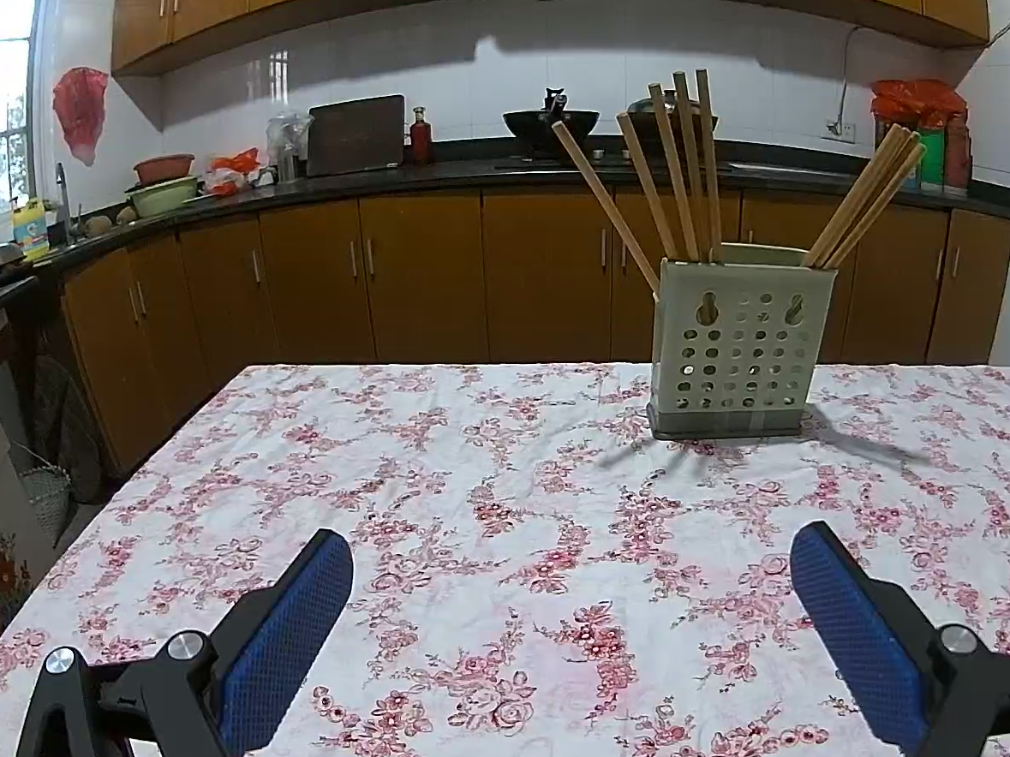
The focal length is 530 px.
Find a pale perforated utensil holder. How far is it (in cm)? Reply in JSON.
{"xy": [738, 327], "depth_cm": 37.2}
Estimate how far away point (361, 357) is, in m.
1.650
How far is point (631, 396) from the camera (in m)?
0.478
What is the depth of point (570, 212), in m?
1.459
